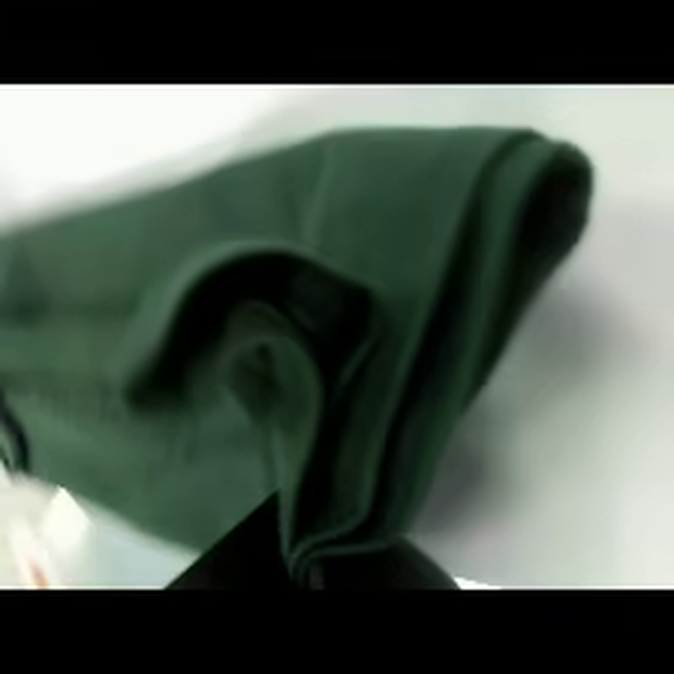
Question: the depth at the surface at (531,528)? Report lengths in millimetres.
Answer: 201

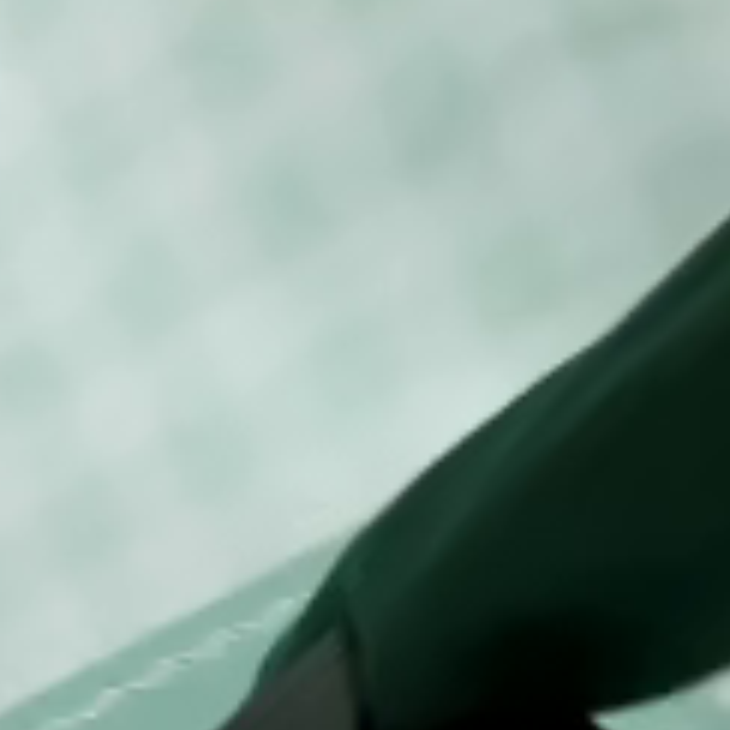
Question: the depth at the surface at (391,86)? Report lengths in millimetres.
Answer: 581

